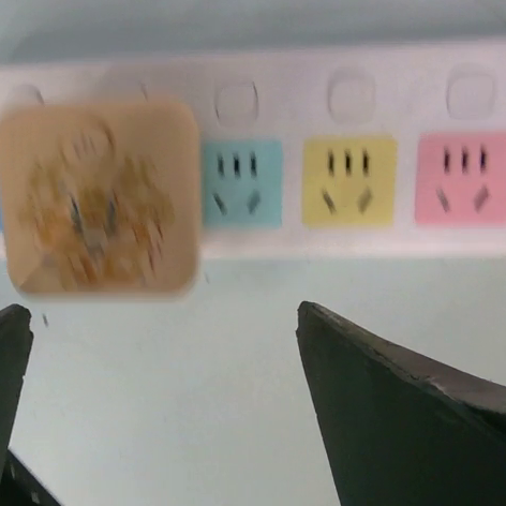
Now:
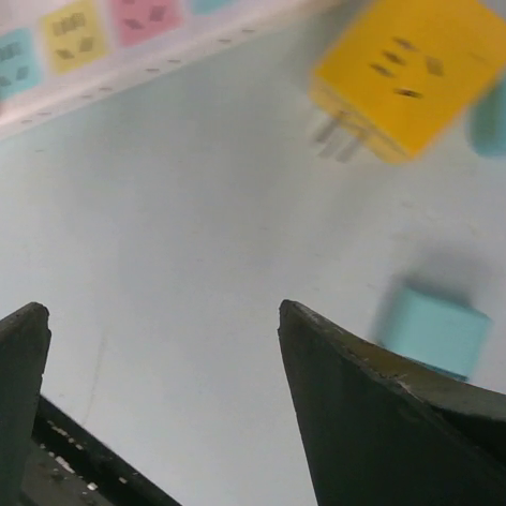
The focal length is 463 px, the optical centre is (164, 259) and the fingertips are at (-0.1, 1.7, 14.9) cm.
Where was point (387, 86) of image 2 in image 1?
out of view
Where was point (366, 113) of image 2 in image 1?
out of view
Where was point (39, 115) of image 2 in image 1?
[245, 255]
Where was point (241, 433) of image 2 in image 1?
out of view
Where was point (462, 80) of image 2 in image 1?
out of view
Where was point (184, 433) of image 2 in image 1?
out of view
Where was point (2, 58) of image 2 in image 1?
[236, 173]
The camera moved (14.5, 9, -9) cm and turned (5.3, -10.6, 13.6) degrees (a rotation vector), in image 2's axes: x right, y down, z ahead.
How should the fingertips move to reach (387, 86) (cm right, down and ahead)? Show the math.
In image 1: out of view, so can't triangulate
Estimated depth ≈ 19.1 cm
Right of the camera = (x − centre x) × depth ÷ focal length = (387 − 164) × 19.1 ÷ 463 = 9.2 cm
Down from the camera = (y − centre y) × depth ÷ focal length = (86 − 259) × 19.1 ÷ 463 = -7.1 cm
Offset = (right, down, depth) − fingertips = (9.2, -7.1, 19.1) − (-0.1, 1.7, 14.9) = (9.3, -8.8, 4.2) cm
Would closing now pinch that exact spot? no
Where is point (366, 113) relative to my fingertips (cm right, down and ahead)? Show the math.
In image 1: out of view, so can't triangulate
Estimated depth ≈ 19.5 cm
Right of the camera = (x − centre x) × depth ÷ focal length = (366 − 164) × 19.5 ÷ 463 = 8.5 cm
Down from the camera = (y − centre y) × depth ÷ focal length = (113 − 259) × 19.5 ÷ 463 = -6.1 cm
Offset = (right, down, depth) − fingertips = (8.5, -6.1, 19.5) − (-0.1, 1.7, 14.9) = (8.6, -7.8, 4.6) cm
Would closing now pinch that exact spot? no
